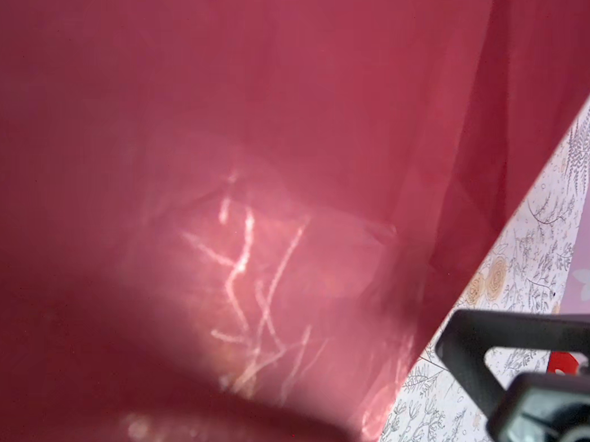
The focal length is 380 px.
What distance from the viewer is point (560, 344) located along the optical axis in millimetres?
97

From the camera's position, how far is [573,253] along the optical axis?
0.510m

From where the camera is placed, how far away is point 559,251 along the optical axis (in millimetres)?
422

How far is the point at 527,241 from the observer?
0.352 meters

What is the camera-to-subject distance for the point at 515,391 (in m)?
0.065

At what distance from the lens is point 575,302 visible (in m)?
0.504

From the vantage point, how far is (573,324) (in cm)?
9.7
